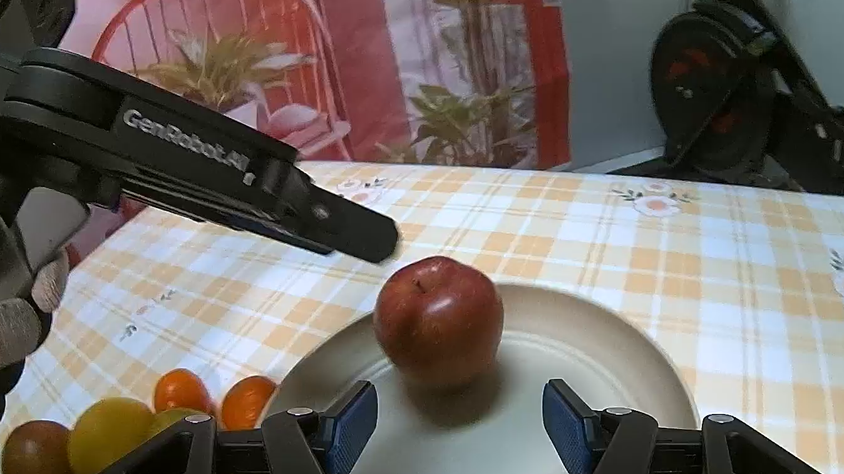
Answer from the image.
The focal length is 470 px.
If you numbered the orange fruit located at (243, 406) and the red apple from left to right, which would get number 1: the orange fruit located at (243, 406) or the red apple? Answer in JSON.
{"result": "the orange fruit"}
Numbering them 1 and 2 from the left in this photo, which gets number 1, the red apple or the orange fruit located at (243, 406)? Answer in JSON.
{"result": "the orange fruit"}
